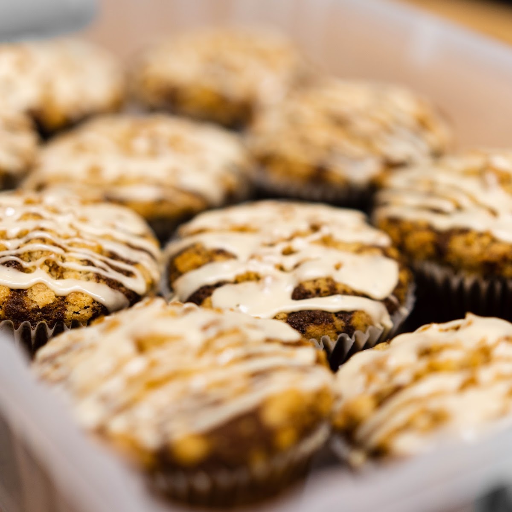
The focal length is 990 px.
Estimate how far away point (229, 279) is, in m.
0.322
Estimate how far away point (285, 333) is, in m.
0.275
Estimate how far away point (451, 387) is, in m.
0.254
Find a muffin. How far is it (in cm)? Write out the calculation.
Position in the image: (197, 397)
Endpoints: (38, 353), (327, 433)
Span in pixels = √((327 - 38)² + (433 - 353)²) = 300 px
True span ≈ 7.3 cm
Distance from the camera = focal length · true span / span in pixels = 990 · 7.3 / 300 = 24.1 cm
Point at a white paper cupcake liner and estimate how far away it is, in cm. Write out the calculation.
Position in the image: (242, 478)
Endpoints: (159, 492), (327, 440)
Span in pixels = √((327 - 159)² + (492 - 440)²) = 176 px
True span ≈ 4.2 cm
Distance from the camera = focal length · true span / span in pixels = 990 · 4.2 / 176 = 23.6 cm
